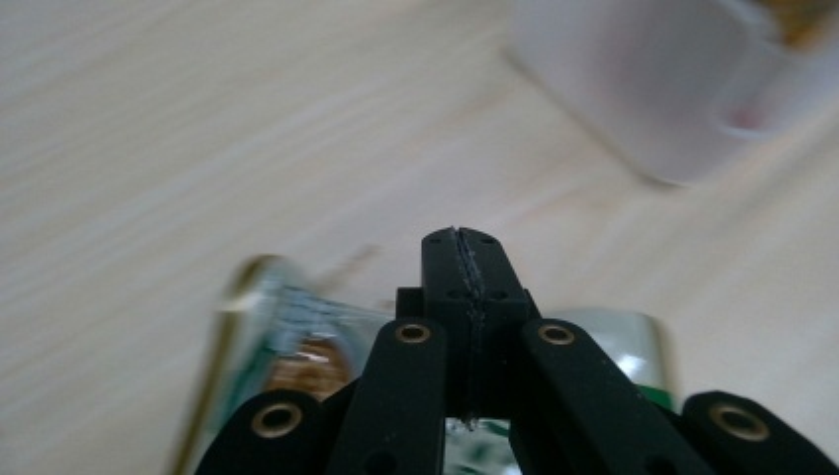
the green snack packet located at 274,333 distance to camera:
0.16m.
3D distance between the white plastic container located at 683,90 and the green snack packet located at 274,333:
0.20m.
